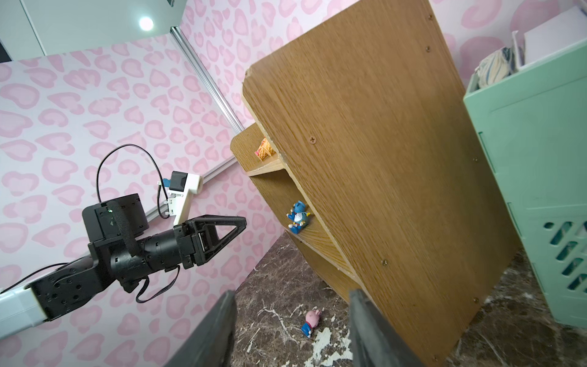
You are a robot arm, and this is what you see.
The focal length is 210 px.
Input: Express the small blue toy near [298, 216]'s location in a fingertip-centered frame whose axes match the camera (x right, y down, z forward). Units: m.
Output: (0.015, 0.013, 0.350)
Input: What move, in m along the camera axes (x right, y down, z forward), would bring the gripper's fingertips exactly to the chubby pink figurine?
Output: (0.044, 0.205, 0.331)
